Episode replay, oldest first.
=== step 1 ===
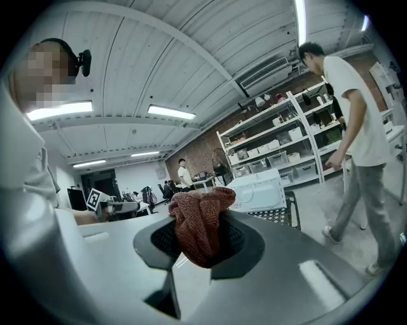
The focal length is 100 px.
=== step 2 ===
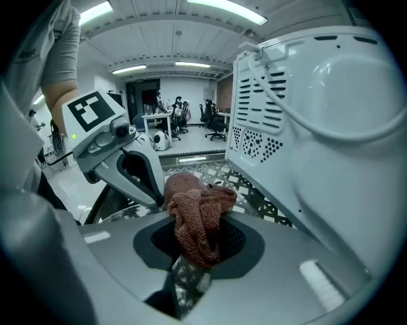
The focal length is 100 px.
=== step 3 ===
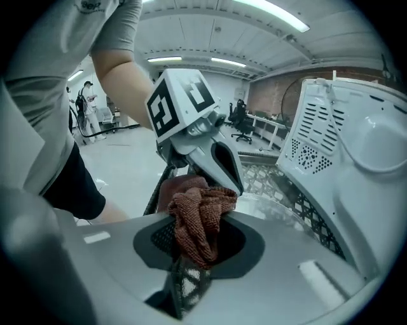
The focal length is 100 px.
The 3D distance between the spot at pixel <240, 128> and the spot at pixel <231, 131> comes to eighty-six centimetres.
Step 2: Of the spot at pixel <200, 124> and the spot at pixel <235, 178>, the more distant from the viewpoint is the spot at pixel <200, 124>.
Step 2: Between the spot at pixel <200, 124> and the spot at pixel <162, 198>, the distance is five hundred two centimetres.
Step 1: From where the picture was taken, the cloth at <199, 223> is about eight centimetres away.
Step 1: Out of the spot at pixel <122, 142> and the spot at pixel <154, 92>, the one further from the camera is the spot at pixel <122, 142>.
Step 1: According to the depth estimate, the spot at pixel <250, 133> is two hundred forty-eight centimetres from the camera.
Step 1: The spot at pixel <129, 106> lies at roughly one hundred fifty-two centimetres from the camera.
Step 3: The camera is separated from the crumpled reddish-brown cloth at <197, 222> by seven centimetres.
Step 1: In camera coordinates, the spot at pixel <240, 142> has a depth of two hundred twenty-two centimetres.
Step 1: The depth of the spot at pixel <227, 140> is two hundred ninety-four centimetres.
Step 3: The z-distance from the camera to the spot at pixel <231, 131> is three hundred forty-seven centimetres.
